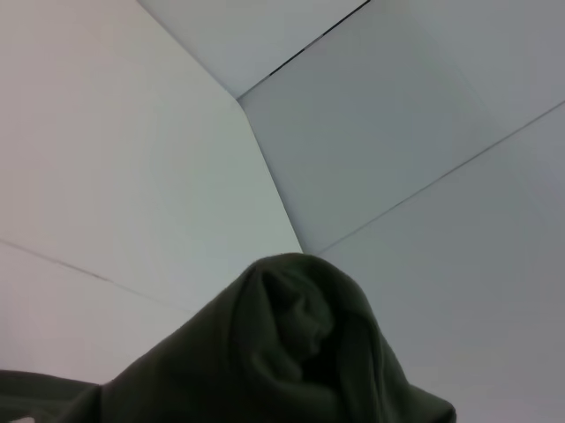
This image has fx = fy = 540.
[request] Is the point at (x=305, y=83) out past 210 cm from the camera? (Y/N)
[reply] N.
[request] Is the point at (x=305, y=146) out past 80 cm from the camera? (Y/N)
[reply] Y.
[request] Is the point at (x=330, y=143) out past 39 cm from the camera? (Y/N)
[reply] Y.
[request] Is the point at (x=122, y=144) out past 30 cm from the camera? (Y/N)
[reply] Y.
